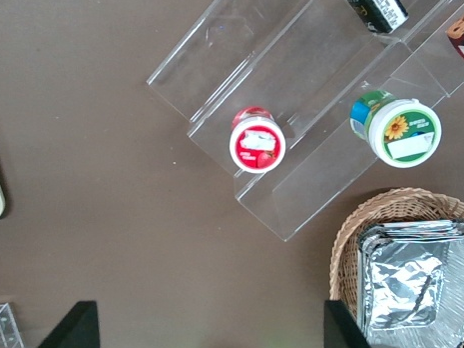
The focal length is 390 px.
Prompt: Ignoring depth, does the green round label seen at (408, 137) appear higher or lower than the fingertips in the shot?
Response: Higher.

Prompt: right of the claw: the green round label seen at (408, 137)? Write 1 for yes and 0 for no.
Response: 1

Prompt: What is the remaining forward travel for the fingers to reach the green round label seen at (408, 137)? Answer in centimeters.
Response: 16.4cm.

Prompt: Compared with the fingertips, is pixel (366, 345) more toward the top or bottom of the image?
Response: Bottom.

